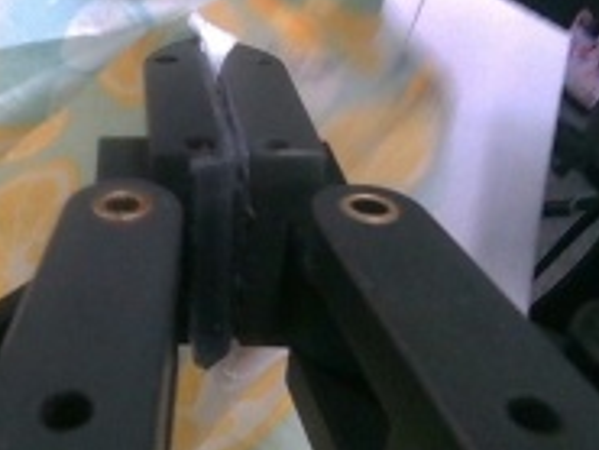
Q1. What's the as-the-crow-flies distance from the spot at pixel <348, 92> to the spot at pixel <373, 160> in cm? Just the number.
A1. 4

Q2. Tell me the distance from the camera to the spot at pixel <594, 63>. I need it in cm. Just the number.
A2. 93

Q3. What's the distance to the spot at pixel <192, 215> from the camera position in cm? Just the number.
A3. 9

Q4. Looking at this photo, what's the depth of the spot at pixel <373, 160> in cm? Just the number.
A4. 39

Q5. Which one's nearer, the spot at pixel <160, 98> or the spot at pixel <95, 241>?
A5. spot at pixel <95, 241>

